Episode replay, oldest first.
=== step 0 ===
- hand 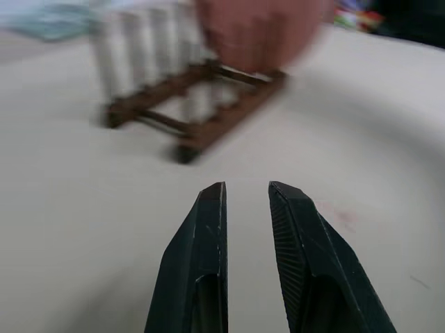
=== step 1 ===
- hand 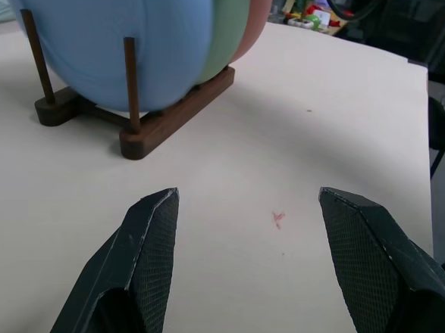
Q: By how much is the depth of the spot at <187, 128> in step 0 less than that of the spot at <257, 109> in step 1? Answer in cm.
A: 11.6
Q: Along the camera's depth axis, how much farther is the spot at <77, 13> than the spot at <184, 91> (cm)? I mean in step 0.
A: 18.8
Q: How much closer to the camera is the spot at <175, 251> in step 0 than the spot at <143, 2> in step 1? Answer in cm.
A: 12.7
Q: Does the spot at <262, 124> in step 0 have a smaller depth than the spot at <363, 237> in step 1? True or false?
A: False.
